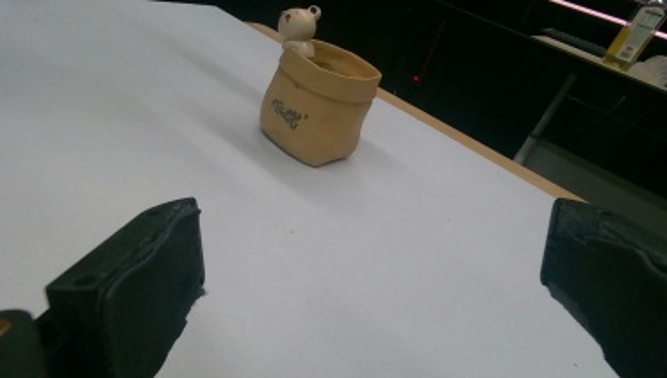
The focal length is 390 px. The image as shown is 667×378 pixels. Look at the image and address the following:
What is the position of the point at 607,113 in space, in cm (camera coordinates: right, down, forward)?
(100.7, -27.9, 139.7)

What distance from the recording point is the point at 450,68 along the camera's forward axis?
171.8cm

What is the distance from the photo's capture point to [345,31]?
1655mm

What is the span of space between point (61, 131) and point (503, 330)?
0.985 feet

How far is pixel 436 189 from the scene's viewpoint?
336 mm

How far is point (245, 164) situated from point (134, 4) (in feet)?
1.259

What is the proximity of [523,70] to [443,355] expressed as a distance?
5.178 feet

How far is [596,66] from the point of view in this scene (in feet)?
3.049

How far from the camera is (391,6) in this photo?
5.068 feet

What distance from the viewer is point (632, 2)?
1244 millimetres

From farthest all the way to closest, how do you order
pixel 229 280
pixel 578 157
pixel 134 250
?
pixel 578 157, pixel 229 280, pixel 134 250

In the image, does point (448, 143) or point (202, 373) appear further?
point (448, 143)

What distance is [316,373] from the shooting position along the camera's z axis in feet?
0.546

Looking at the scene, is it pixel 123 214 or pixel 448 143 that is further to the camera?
pixel 448 143

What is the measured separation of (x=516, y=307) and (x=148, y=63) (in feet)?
1.245

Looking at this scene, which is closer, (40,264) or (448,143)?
(40,264)

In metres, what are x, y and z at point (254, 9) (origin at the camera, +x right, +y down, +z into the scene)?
(-0.264, -0.598, 1.292)

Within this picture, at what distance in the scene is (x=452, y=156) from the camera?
1.344ft

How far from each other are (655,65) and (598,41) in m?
0.362

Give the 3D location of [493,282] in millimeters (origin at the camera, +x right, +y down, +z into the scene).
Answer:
(105, 61, 252)

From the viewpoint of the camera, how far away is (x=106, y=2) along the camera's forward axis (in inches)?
19.31

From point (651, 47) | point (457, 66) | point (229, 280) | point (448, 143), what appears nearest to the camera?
point (229, 280)

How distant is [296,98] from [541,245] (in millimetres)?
226
